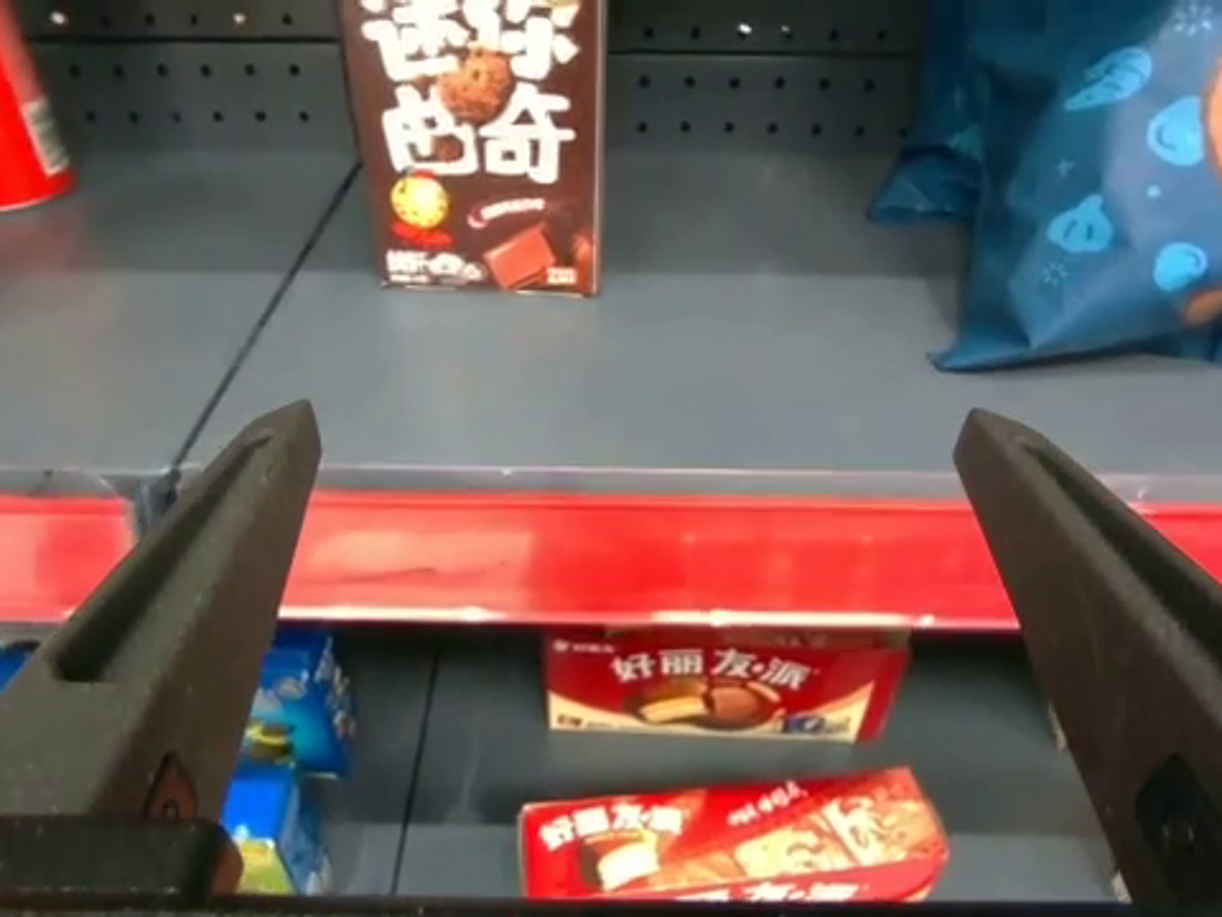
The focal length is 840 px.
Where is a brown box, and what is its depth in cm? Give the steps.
Pixel: (474, 141)
Endpoints: (362, 147), (599, 147)
Apparent size = 599 - 362 = 237 px
Physical size ≈ 9.2 cm
Depth = focal length * physical size / apparent size = 840 * 9.2 / 237 = 32.6 cm
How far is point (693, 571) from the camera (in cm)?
25.6
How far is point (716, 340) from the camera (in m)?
0.325
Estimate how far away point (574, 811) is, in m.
0.499
